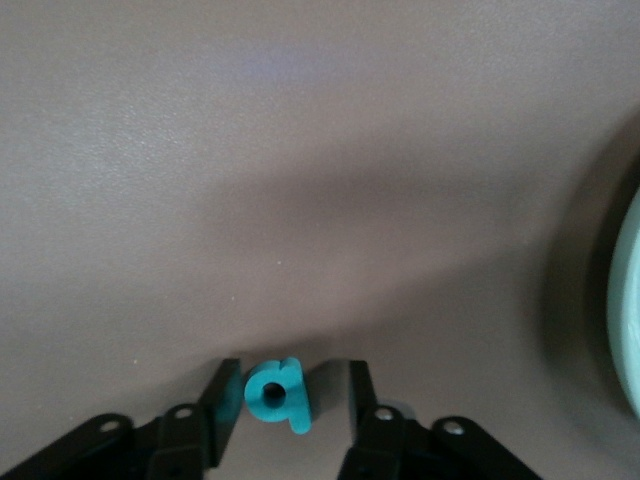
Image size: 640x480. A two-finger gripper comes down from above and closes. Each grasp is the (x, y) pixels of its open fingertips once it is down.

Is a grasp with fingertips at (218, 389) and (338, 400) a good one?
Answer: Yes

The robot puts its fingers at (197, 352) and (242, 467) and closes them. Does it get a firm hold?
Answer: No

